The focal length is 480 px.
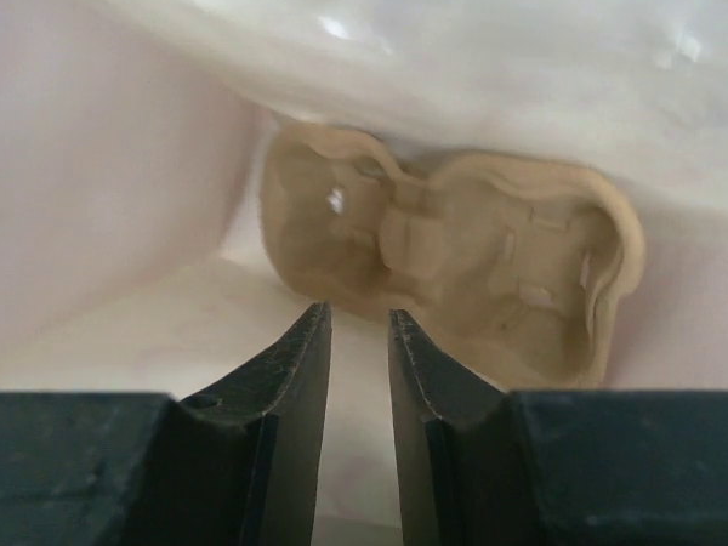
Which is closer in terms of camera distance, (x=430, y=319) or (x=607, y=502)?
(x=607, y=502)

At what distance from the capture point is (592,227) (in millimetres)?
139

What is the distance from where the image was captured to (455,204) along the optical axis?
15.4 cm

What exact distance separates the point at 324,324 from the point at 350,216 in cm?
5.7

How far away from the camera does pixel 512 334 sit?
158mm

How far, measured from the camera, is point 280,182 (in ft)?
0.567

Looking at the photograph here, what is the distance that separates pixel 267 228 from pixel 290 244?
0.034 feet

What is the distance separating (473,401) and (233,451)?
0.043 metres

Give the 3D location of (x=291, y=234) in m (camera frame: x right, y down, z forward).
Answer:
(-0.027, -0.014, 0.177)

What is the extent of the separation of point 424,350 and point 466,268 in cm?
6.0

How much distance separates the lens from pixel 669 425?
0.107 ft

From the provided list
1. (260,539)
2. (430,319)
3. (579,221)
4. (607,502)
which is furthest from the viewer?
(430,319)

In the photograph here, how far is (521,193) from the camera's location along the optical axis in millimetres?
140

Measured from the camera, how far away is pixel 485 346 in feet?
0.528

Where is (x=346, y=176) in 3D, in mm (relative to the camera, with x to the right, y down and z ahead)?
(-6, -35, 173)

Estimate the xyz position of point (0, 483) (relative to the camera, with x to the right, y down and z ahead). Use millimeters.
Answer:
(-23, 13, 30)

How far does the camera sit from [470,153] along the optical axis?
14.4 cm

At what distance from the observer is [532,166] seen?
5.32 inches

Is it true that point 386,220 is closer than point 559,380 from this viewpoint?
No

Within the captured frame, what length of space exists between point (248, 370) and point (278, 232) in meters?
0.091

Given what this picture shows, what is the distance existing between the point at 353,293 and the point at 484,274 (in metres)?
0.050

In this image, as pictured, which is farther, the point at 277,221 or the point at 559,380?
the point at 277,221

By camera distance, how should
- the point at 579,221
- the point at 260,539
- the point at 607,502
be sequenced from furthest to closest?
the point at 579,221 → the point at 260,539 → the point at 607,502
